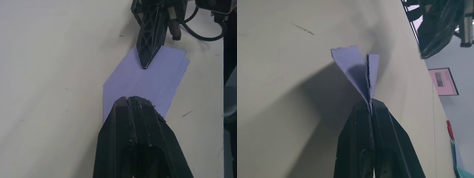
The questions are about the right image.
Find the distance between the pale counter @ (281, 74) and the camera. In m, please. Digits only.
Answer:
0.077
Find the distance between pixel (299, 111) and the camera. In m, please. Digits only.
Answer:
0.080
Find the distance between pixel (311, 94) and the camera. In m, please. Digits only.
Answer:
0.089
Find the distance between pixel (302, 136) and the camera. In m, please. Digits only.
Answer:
0.078
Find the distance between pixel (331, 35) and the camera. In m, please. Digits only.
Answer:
0.121
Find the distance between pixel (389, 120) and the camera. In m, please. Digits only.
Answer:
0.068
